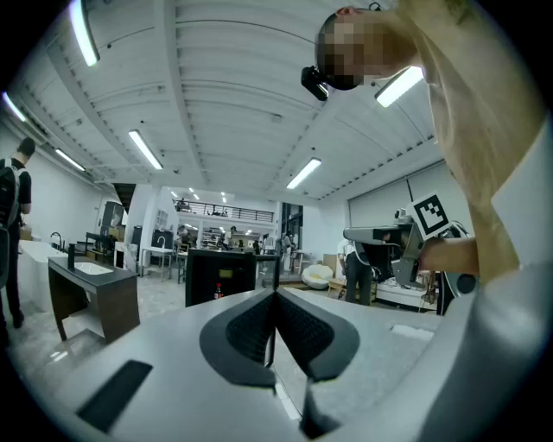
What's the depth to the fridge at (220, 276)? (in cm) Around 77.8 cm
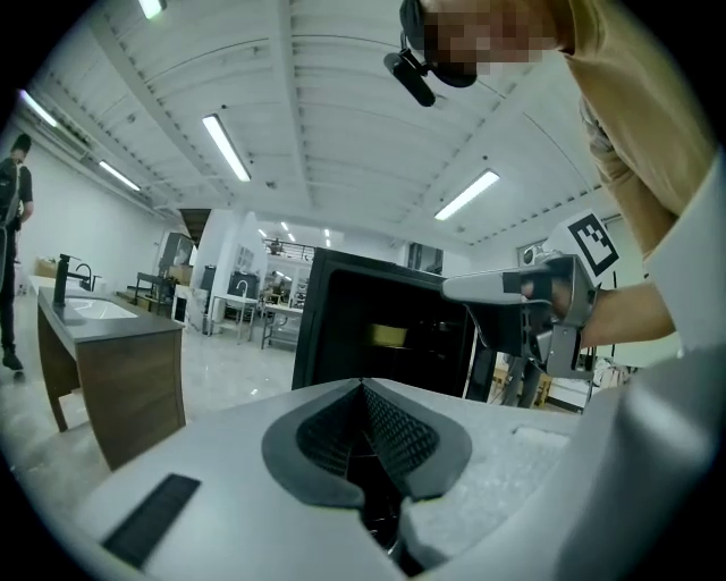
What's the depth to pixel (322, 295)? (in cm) Around 28.8 cm
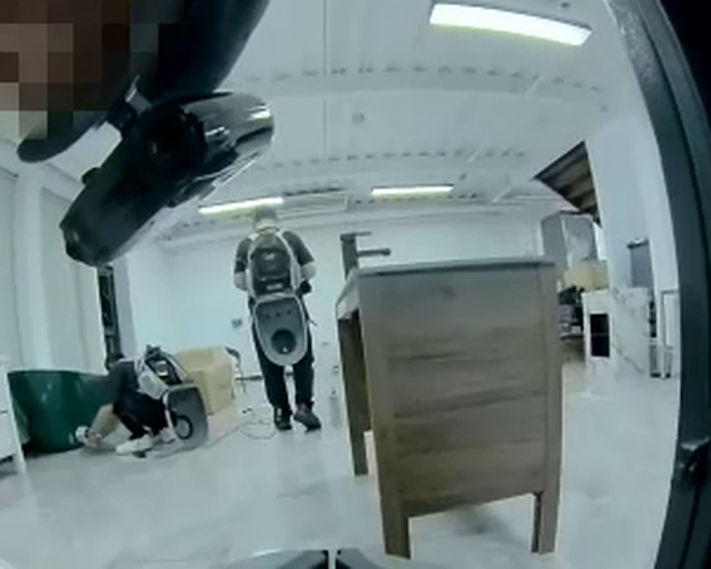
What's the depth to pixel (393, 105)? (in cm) Around 365.6 cm
